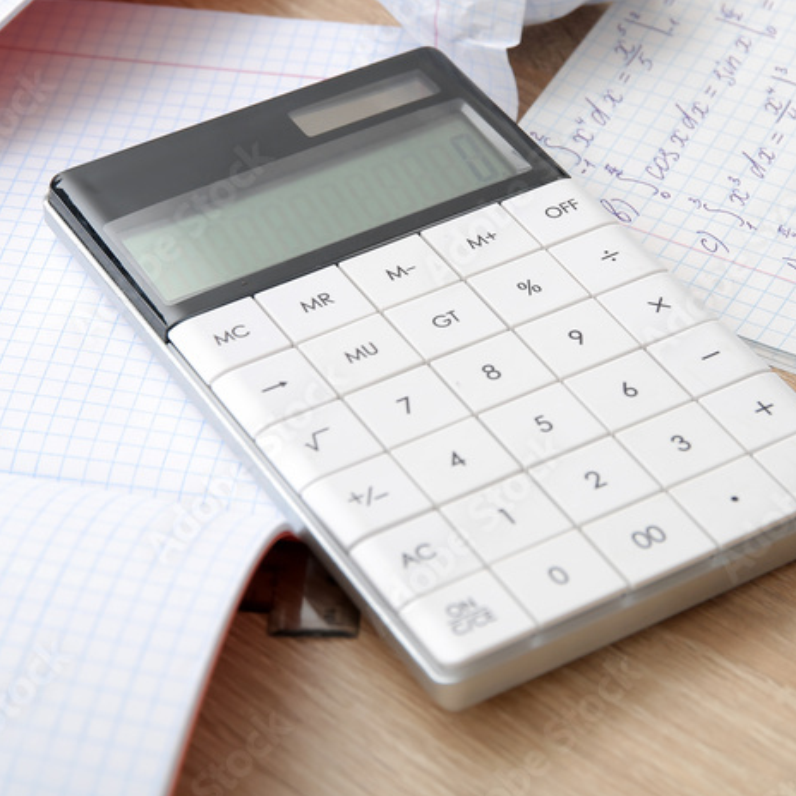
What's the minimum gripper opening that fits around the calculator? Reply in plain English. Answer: Just about 0.09 m.
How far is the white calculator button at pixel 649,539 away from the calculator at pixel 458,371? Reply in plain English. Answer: Straight line: 0.05 m.
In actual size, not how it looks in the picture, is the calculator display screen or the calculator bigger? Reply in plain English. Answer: The calculator comes out bigger.
